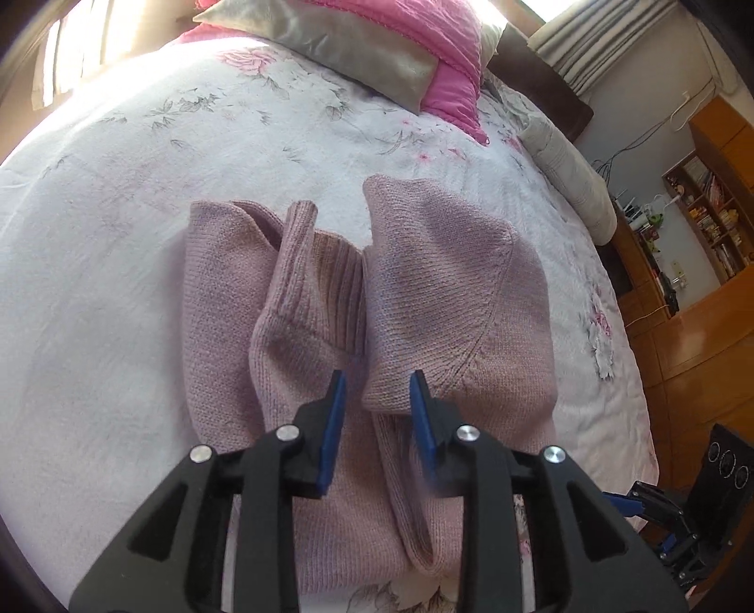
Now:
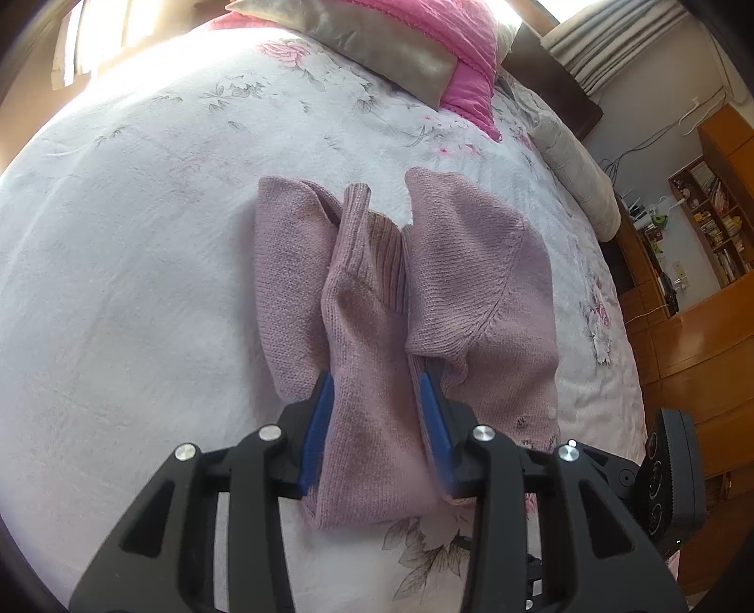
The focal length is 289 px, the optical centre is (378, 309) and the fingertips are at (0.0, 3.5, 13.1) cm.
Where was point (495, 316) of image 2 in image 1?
[476, 355]
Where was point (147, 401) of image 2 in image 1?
[81, 459]
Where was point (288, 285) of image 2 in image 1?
[212, 333]
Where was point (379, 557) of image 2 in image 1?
out of view
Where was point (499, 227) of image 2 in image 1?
[481, 243]
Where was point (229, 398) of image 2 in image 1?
[161, 460]
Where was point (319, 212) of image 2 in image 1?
[257, 240]
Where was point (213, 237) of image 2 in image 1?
[141, 276]
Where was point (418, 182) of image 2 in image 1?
[377, 194]
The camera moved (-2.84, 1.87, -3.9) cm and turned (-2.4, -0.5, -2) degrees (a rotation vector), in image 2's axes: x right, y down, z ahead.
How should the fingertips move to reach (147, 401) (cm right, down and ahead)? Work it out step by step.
In image 1: (81, 459)
Lens distortion: too large to triangulate
Depth ≈ 11.3 cm
Right of the camera ≈ -12.4 cm
Down from the camera ≈ 4.9 cm
Offset = (right, down, depth) - fingertips = (-12.4, 4.9, 11.3) - (0.0, 3.5, 13.1) = (-12.4, 1.4, -1.8) cm
Between the fingers? no
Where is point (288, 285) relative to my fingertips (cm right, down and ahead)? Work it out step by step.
In image 1: (212, 333)
Lens distortion: too large to triangulate
Depth ≈ 16.7 cm
Right of the camera ≈ -5.4 cm
Down from the camera ≈ -1.5 cm
Offset = (right, down, depth) - fingertips = (-5.4, -1.5, 16.7) - (0.0, 3.5, 13.1) = (-5.4, -5.0, 3.6) cm
Between the fingers? no
